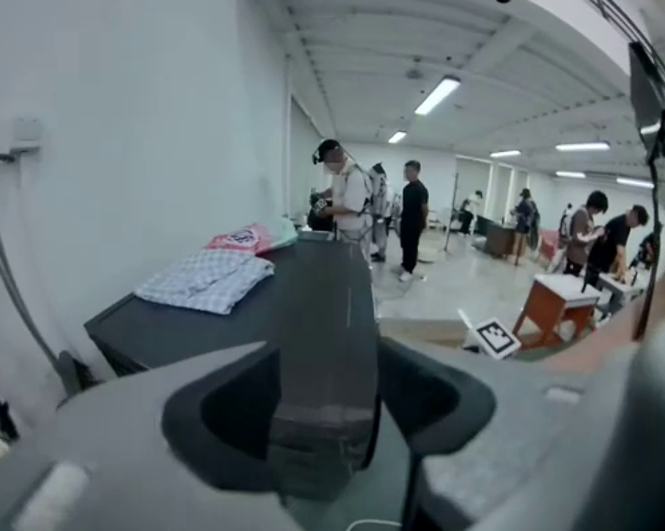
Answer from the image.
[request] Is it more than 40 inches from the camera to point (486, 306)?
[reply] yes
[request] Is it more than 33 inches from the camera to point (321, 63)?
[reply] yes
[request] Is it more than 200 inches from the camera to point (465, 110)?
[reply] no
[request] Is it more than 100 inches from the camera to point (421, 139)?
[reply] yes
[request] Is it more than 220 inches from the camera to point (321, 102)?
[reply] no
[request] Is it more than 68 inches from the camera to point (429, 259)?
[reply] yes
